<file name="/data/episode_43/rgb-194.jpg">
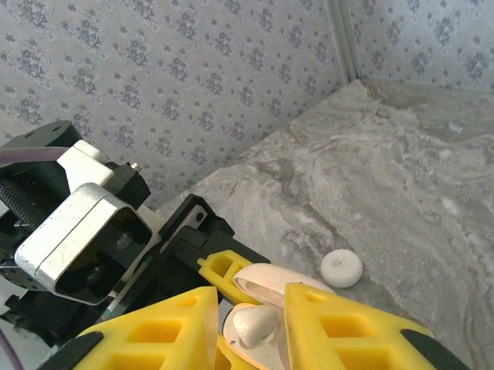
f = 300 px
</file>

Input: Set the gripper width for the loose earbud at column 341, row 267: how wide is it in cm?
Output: It's about 4.9 cm across.
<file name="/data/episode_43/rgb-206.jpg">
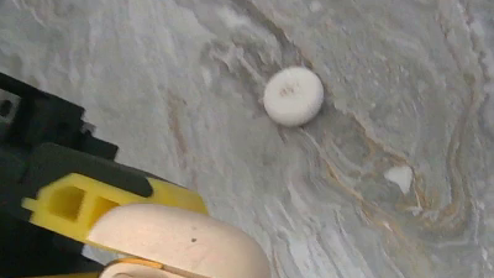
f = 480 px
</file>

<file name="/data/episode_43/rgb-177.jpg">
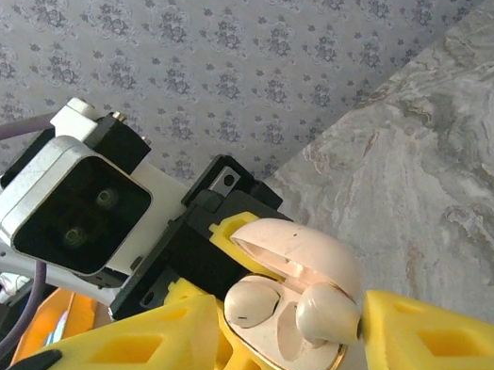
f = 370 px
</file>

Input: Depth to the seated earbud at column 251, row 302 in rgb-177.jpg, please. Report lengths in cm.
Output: Close to 11.3 cm.
